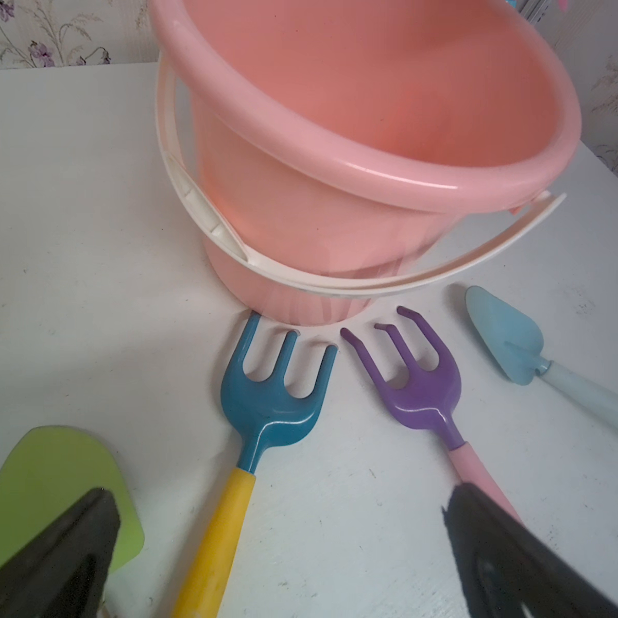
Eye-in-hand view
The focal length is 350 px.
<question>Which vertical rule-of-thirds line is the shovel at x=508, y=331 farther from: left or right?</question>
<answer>Left</answer>
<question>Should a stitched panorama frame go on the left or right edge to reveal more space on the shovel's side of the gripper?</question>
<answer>Right</answer>
